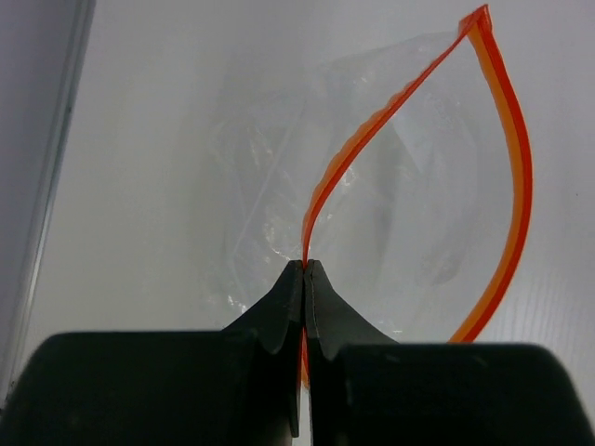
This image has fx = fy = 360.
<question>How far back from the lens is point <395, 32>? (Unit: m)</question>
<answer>0.344 m</answer>
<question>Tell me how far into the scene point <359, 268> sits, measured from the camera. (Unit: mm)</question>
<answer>333 mm</answer>
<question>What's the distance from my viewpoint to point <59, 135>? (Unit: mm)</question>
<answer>435 mm</answer>
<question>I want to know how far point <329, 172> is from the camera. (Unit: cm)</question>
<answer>34.7 cm</answer>
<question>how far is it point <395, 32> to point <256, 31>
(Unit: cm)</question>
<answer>14.3 cm</answer>
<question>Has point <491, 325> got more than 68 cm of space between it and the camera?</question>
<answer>no</answer>
